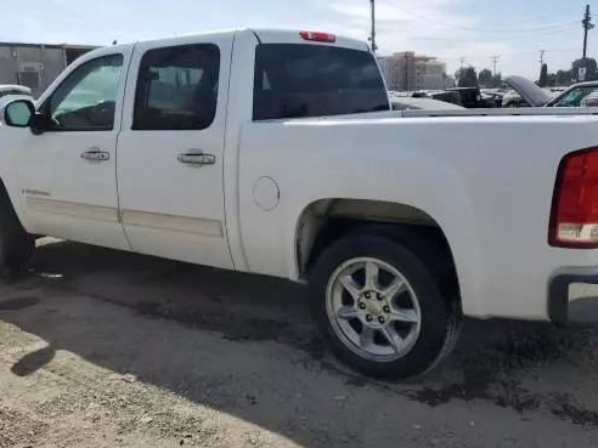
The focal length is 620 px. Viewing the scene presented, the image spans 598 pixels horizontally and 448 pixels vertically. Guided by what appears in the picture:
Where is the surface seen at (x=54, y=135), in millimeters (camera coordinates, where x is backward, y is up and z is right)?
(-4857, 684, -1888)

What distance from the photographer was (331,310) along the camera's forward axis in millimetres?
3546

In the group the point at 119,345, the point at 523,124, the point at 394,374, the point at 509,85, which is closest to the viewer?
the point at 523,124

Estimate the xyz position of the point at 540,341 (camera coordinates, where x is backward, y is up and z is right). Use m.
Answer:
(-3.87, -0.75, 1.53)

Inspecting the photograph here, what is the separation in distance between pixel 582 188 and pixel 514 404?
121cm

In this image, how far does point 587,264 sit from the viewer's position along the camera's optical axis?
8.98 ft

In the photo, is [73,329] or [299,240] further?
[73,329]

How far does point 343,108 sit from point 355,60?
21.4 inches

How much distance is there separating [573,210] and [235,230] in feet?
6.36

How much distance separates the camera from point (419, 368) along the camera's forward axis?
327cm

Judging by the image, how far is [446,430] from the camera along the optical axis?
295cm

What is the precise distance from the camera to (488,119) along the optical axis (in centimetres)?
279

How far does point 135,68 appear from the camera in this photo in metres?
4.38

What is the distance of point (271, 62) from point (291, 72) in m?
0.18

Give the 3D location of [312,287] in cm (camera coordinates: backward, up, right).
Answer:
(-355, -36, 8)

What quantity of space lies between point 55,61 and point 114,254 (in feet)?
90.5

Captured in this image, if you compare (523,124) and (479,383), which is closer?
(523,124)

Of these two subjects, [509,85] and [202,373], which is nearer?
[202,373]

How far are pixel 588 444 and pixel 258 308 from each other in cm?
252

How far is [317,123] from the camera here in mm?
3363

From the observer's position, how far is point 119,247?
4691mm

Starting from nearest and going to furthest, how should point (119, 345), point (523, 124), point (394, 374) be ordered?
point (523, 124) < point (394, 374) < point (119, 345)

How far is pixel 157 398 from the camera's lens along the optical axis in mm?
3356
